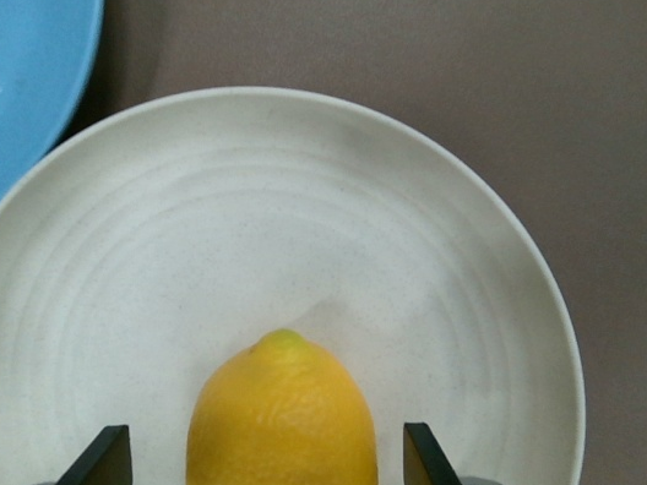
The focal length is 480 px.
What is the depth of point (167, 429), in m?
0.175
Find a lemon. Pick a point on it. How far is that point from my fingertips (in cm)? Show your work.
Where the fingertips would meet: at (267, 432), depth: about 16.4 cm
Lemon: at (283, 453), depth: about 13.1 cm
Ahead = object depth - fingertip depth = 13.1 - 16.4 = -3.3 cm
Right of the fingertips: about 0.7 cm
Down from the fingertips: about -0.6 cm
Total distance = sqrt(ahead^2 + right^2 + down^2) = sqrt((-3.3)^2 + 0.7^2 + (-0.6)^2) = 3.4 cm
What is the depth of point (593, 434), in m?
0.181
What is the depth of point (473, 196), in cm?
15.3
